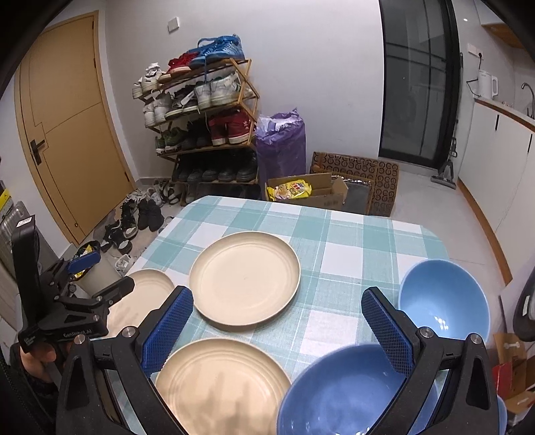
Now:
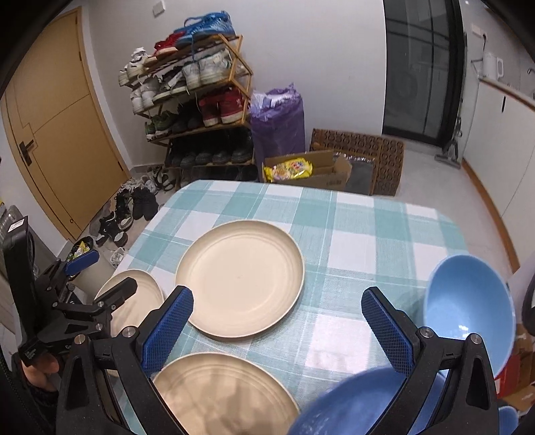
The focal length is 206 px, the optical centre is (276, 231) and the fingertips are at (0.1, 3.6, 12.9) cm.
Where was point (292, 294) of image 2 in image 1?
[289, 293]
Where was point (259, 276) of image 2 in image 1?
[262, 278]
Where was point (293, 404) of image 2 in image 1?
[289, 384]
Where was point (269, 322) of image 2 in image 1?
[269, 314]
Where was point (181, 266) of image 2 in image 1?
[194, 268]
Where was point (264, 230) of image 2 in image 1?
[267, 240]
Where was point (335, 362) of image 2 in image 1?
[325, 349]
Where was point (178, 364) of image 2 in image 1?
[184, 351]
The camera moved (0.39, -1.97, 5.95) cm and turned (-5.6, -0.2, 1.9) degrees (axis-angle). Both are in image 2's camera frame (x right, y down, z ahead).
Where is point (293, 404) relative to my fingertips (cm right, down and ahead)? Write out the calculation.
Match in image 1: (289, 384)
Lens distortion: too large to triangulate
Depth ≈ 15.9 cm
Right of the camera ≈ 1.8 cm
Down from the camera ≈ 18.2 cm
Offset = (right, down, depth) − fingertips = (1.8, 18.2, 15.9) − (0.1, 3.6, 12.9) = (1.7, 14.6, 3.0) cm
Between the fingers? no
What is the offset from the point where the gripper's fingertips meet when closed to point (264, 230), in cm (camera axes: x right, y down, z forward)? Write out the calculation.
Match in image 1: (267, 240)
Lens distortion: small
Without the rotation = (267, 240) rotated by (5.6, 0.2, -1.9) degrees = (268, 220)
Shift in y = 220 − 230 = -10 px
Pixels from centre = 220 − 231 = -11 px
Depth = (focal length × move down − pixels from centre × move ahead) ÷ shift = (206 × (-1.97) − (-11) × 5.95) ÷ (-10) = (-405.82 − (-65.45)) ÷ (-10) = -340.37 ÷ (-10) = 34.0 cm
Right of the camera = (x − centre x) × depth ÷ focal length = (264 − 276) × 34.0 ÷ 206 = -2.0 cm
Down from the camera = (y − centre y) × depth ÷ focal length = (230 − 231) × 34.0 ÷ 206 = -0.2 cm
Offset = (right, down, depth) − fingertips = (-2.0, -0.2, 34.0) − (0.1, 3.6, 12.9) = (-2.1, -3.8, 21.1) cm
Between the fingers? no
